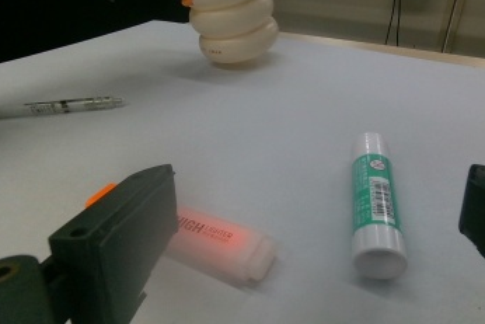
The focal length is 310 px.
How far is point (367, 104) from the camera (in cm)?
29.6
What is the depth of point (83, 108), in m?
0.306
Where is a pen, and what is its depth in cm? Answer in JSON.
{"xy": [103, 103], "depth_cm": 30.7}
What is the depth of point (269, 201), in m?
0.196
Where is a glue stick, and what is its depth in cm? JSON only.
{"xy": [380, 260], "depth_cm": 13.9}
